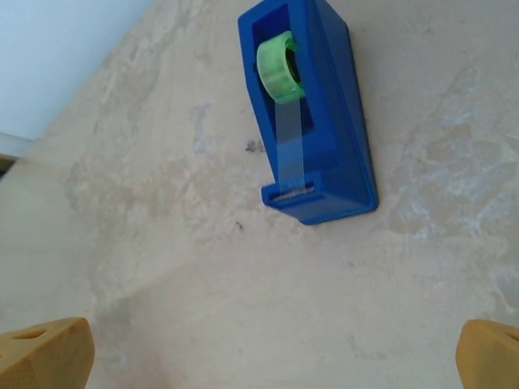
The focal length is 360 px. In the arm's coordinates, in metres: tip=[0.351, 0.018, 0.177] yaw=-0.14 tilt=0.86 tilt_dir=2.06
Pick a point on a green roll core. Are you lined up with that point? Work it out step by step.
Green roll core: at (279, 75)
Where the gripper would land, going straight down: (423, 301)
Error right in the image ~ -0.056 m
Error up in the image ~ 0.135 m
Image right, in the arm's axes = (cos(yaw), sin(yaw)) = (cos(-0.14), sin(-0.14)) = (0.990, -0.140)
Image up, in the arm's axes = (-sin(yaw), cos(yaw)) = (0.140, 0.990)
Move = error right * image right + error up * image up = -0.056 * (0.990, -0.140) + 0.135 * (0.140, 0.990) = (-0.037, 0.141) m
Target = tip + move = (0.351, 0.018) + (-0.037, 0.141) = (0.314, 0.159) m
Distance to move = sqrt((-0.037)**2 + 0.141**2) = 0.146 m
Lined up (within 0.02 m)? 0.146 >= 0.02, so no
